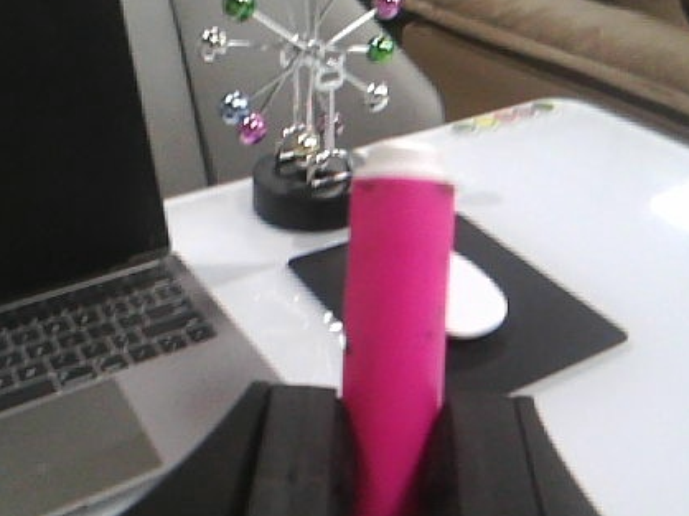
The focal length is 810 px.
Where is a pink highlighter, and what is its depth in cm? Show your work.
Position in the image: (401, 205)
Edge pixels: (350, 418), (432, 423)
Apparent size = sqrt((432 - 350)^2 + (423 - 418)^2) = 82 px
True size ≈ 1.1 cm
Distance = focal length * true size / apparent size = 810 * 1.1 / 82 = 10.9 cm
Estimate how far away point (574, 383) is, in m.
0.507
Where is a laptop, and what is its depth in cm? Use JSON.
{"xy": [50, 356], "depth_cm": 50.3}
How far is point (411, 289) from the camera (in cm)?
10.5
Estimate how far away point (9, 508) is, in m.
0.405
